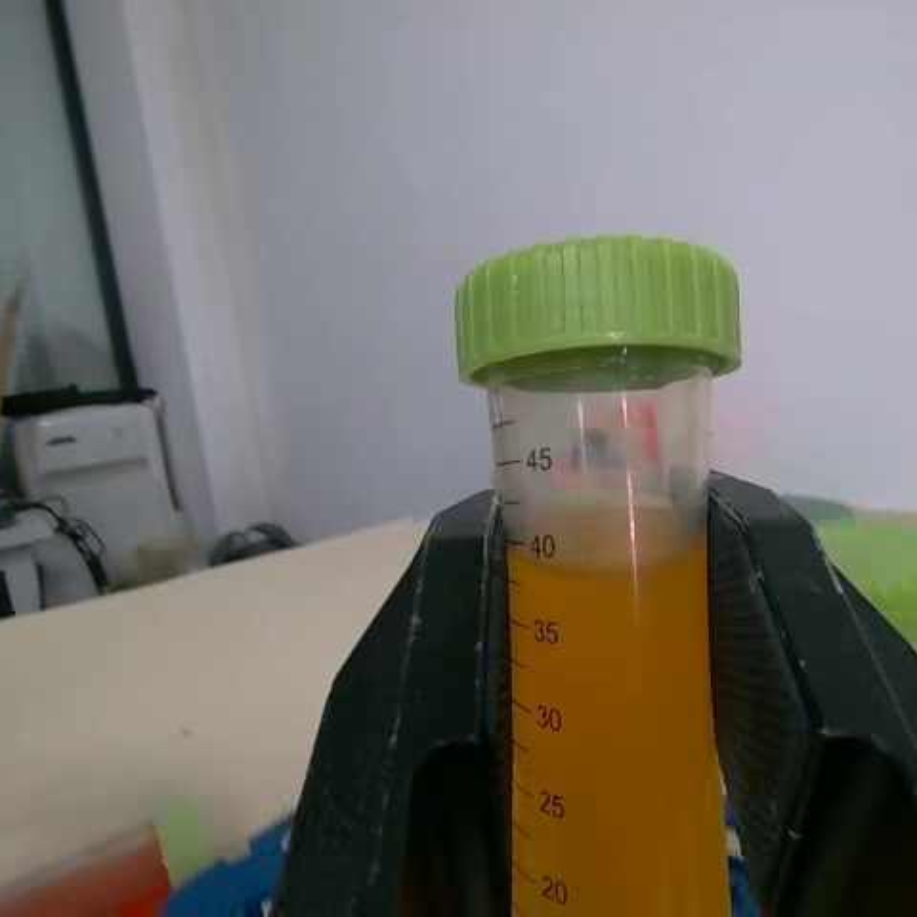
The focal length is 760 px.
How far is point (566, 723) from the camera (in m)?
0.084
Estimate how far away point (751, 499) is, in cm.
8.5
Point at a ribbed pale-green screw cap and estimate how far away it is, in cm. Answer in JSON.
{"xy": [608, 291], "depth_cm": 7.5}
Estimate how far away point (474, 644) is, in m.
0.065
